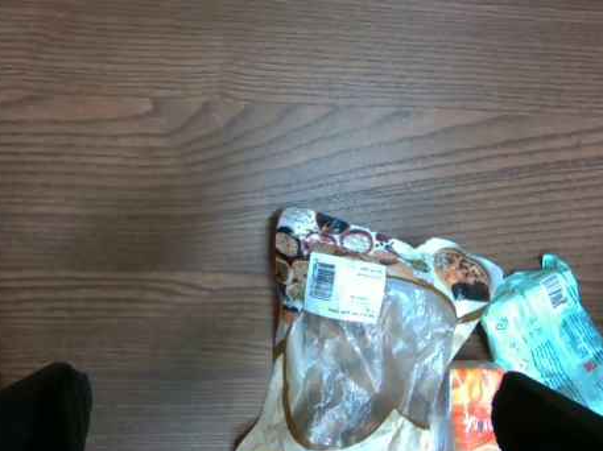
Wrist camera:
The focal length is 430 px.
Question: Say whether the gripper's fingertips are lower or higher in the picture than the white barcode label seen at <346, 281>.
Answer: lower

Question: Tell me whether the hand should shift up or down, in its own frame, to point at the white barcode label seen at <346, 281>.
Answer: down

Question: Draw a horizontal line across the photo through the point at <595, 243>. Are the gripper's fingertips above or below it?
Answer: below

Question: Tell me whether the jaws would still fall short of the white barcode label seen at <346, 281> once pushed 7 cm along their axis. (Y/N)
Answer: Y

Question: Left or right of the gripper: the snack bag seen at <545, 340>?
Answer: right

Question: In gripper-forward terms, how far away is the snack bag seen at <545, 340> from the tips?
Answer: about 17.7 cm

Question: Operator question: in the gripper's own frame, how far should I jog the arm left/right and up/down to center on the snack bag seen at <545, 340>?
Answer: right 18.9 cm; down 13.3 cm

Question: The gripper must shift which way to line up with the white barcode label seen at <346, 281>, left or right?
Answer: right

